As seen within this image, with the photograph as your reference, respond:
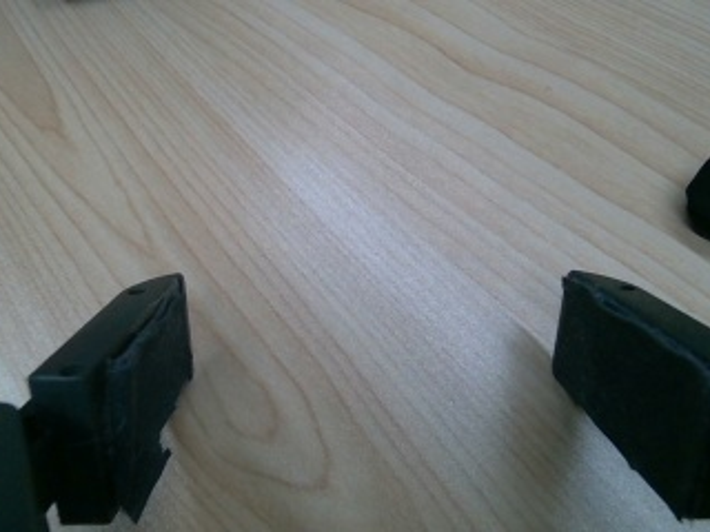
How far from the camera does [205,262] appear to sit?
0.11 metres

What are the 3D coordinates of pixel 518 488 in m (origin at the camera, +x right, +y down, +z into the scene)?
(0.031, 0.042, 0.092)

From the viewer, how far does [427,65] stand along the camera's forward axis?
0.15 meters

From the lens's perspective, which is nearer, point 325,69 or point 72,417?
point 72,417

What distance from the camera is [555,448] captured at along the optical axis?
0.315ft

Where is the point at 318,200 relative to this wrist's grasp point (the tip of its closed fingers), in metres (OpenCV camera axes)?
(-0.012, -0.023, 0.010)

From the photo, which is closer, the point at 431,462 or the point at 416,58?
the point at 431,462

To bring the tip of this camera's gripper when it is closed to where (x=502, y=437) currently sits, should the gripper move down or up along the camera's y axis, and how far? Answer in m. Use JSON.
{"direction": "down", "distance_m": 0.028}

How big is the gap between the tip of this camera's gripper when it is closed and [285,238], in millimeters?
24

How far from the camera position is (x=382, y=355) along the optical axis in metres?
0.10

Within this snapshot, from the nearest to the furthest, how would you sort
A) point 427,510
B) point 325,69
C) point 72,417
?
point 72,417, point 427,510, point 325,69

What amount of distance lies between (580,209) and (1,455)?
0.13m

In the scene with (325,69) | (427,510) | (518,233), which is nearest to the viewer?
(427,510)

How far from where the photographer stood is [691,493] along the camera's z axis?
0.06 meters

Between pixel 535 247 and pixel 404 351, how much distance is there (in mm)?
43

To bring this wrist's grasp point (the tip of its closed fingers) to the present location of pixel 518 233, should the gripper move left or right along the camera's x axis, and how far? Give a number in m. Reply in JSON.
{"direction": "right", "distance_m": 0.037}

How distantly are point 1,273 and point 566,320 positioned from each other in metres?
0.12

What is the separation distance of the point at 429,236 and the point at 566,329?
0.04 metres

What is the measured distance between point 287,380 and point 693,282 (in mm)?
96

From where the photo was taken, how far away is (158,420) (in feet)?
0.24

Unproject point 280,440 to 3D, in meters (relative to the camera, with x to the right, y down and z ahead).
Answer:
(-0.015, 0.034, 0.094)

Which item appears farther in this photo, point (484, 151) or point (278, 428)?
point (484, 151)

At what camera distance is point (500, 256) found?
11.7 centimetres

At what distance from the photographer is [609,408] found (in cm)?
7.6

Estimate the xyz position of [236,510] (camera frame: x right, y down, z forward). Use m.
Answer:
(-0.022, 0.045, 0.087)

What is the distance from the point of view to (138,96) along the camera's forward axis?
5.46 inches
